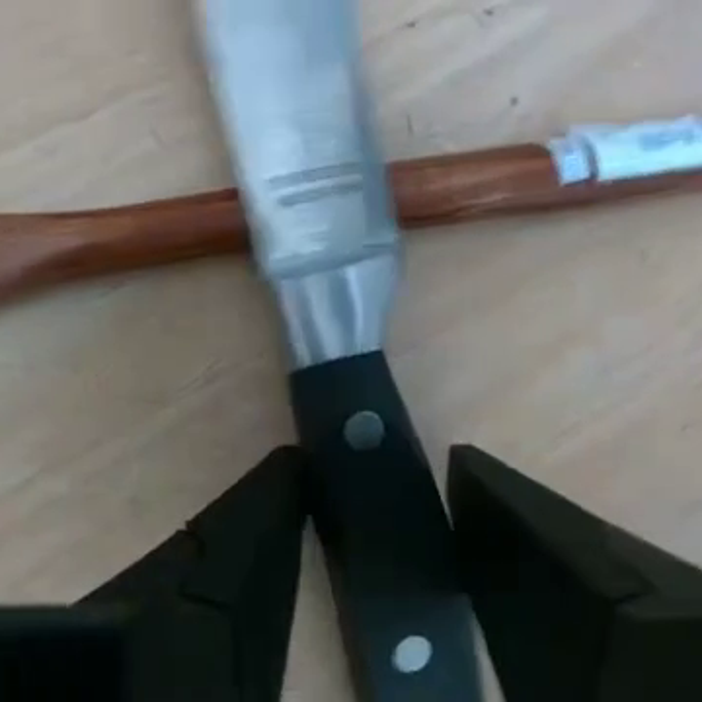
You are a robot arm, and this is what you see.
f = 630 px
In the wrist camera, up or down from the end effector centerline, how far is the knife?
Up 6.7 centimetres

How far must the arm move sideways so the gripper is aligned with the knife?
Left 1.4 centimetres

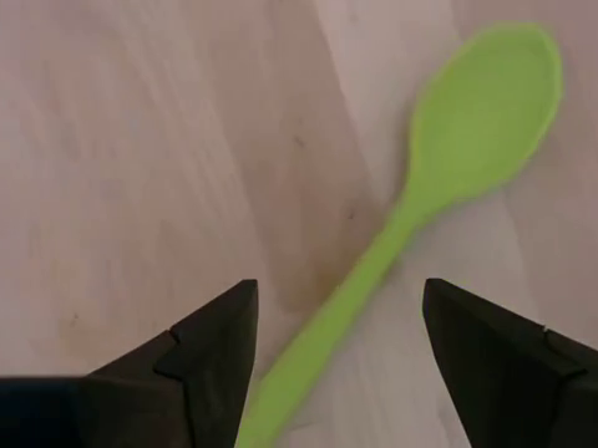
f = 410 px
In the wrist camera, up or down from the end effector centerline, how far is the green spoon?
Up 4.5 centimetres

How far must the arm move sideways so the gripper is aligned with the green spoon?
Right 5.5 centimetres

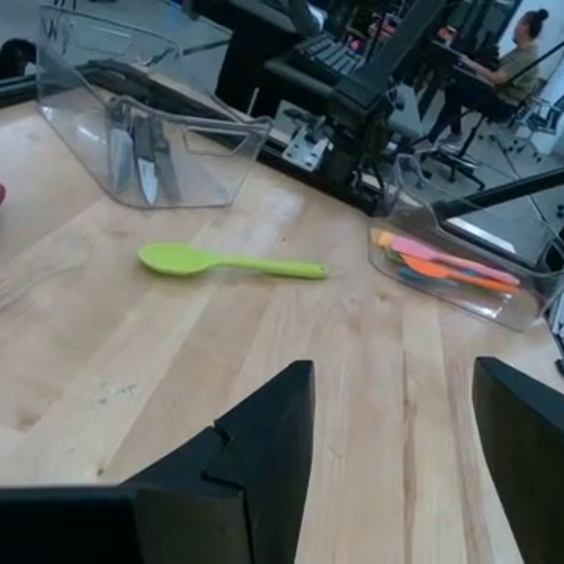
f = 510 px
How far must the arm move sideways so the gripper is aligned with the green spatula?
Left 16.1 centimetres

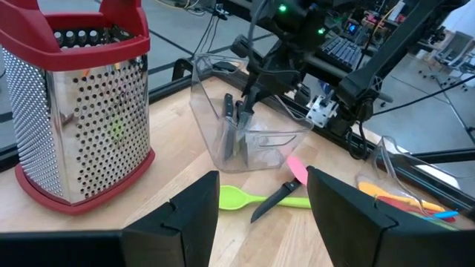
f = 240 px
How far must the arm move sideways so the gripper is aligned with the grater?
Left 15.2 centimetres

